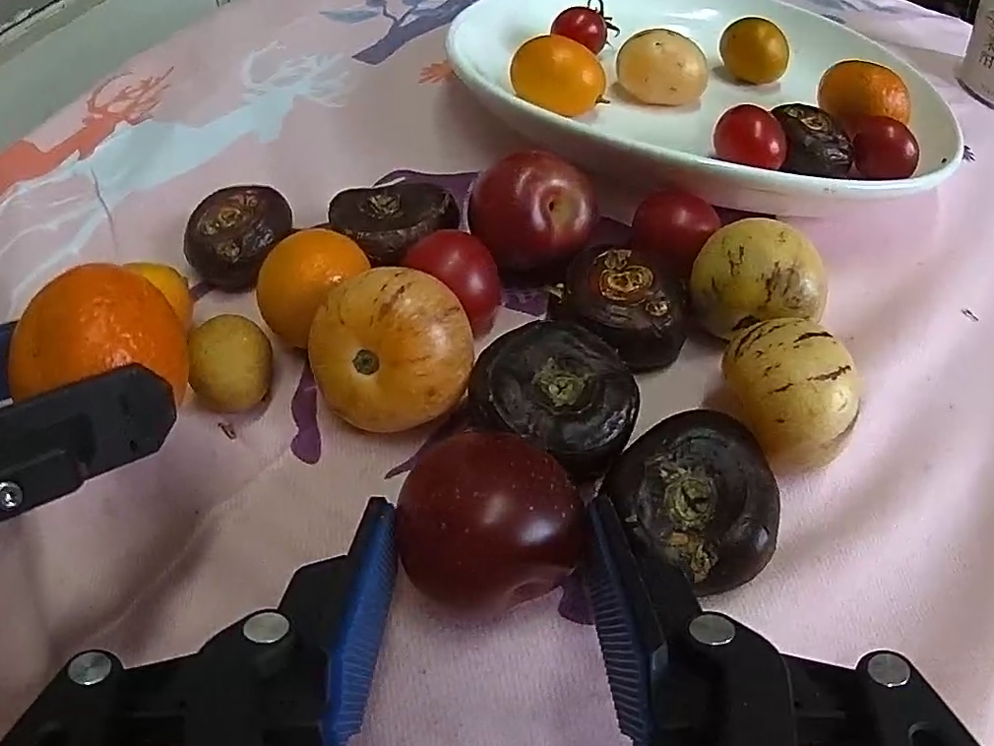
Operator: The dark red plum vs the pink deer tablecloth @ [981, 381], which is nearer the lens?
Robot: The dark red plum is closest.
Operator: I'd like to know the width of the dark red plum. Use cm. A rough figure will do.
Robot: It's about 4 cm across.
